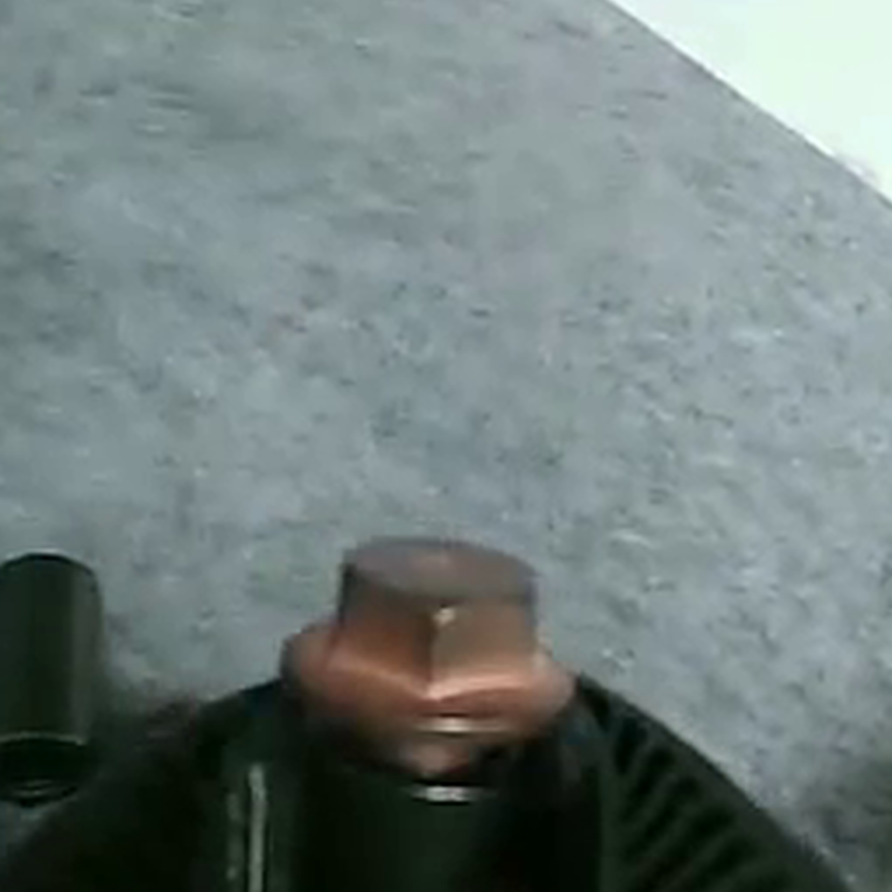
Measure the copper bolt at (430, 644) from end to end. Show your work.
Actual size ~ 1.9 cm
Endpoints: (339, 583), (544, 722)
Size in the image = sqrt((544 - 339)**2 + (722 - 583)**2) = 248 px
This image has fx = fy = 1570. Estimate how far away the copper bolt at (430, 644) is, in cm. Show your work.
Distance = focal length * actual size / size in the image = 1570 * 1.9 / 248 = 12.0 cm
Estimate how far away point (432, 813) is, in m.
0.11
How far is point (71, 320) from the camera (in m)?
0.30
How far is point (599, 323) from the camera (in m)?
0.37
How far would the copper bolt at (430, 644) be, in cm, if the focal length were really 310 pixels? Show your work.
Distance = focal length * actual size / size in the image = 310 * 1.9 / 248 = 2.4 cm
